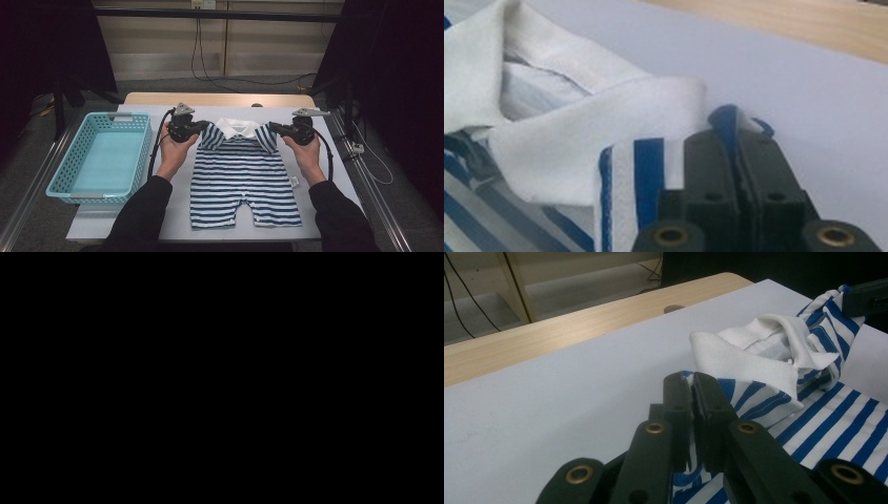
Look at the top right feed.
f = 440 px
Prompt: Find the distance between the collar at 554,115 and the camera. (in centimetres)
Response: The collar at 554,115 sits about 15.7 centimetres away.

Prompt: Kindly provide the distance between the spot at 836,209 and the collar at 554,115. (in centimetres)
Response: It comes to 13.8 centimetres.

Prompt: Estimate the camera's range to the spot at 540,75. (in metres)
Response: It's about 0.192 metres away.

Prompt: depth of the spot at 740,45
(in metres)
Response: About 0.319 metres.

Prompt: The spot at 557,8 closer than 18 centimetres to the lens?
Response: no

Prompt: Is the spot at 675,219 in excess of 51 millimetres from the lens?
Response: yes

